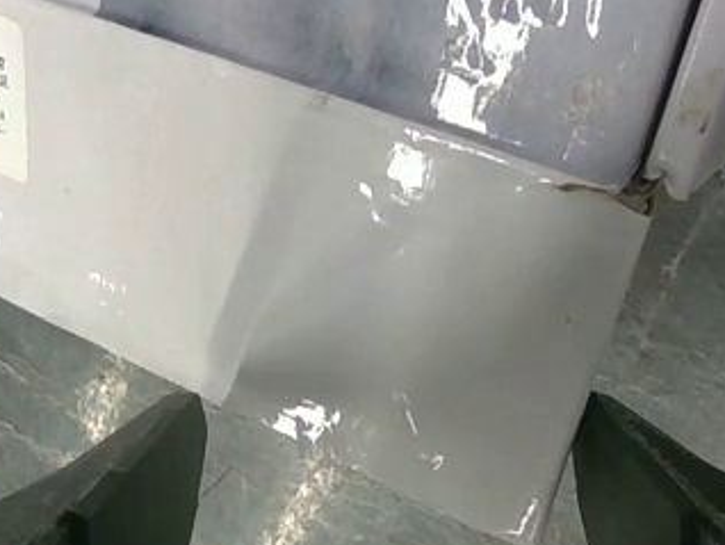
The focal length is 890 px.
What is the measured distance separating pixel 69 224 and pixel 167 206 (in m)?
0.025

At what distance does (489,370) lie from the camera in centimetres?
12.7

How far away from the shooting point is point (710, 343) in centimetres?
17.8

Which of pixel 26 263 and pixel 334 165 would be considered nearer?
pixel 334 165

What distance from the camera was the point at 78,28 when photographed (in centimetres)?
14.7

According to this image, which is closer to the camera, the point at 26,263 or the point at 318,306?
the point at 318,306

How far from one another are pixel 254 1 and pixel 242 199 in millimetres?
30

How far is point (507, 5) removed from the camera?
0.111 m

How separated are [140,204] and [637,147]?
0.083 m

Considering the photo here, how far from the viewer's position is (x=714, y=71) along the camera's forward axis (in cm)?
10.4

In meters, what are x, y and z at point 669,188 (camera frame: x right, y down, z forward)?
(0.039, -0.011, 0.112)

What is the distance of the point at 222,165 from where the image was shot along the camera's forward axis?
0.140 metres

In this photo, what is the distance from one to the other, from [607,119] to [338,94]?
38 millimetres

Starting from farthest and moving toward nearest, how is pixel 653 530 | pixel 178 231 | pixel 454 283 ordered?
pixel 178 231, pixel 454 283, pixel 653 530

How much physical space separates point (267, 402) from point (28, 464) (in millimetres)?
198

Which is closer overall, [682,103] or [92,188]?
[682,103]

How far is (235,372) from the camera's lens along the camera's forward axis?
0.497ft

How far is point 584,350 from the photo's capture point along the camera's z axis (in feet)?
0.390

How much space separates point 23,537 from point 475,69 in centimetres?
7.6

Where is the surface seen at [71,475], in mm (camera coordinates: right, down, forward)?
(-35, 24, 107)

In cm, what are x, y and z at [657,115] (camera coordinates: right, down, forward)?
(3.6, -1.9, 10.7)

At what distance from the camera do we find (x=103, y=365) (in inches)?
10.91

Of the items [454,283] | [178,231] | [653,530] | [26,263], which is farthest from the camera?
[26,263]
